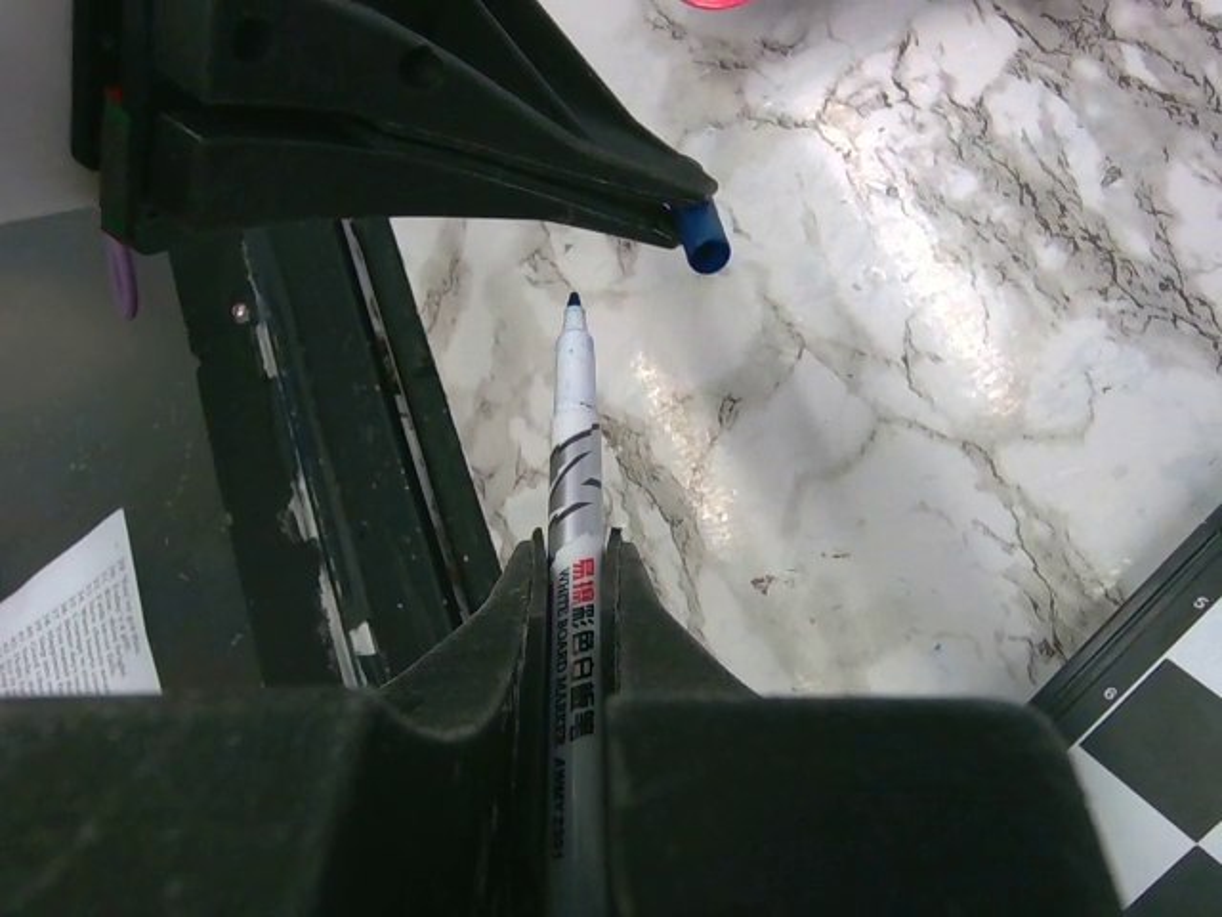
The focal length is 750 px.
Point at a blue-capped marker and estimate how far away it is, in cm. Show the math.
Pixel: (701, 234)
Opposite edges: (693, 207), (715, 272)
Apparent size = √((715 - 693)² + (272 - 207)²) = 69 px
Physical size ≈ 1.8 cm
Depth = focal length · physical size / apparent size = 750 · 1.8 / 69 = 19.6 cm
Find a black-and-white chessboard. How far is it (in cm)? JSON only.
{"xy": [1138, 702], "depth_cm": 21.2}
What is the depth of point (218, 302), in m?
0.443
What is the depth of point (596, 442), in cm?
14.3
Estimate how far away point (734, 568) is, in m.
0.290
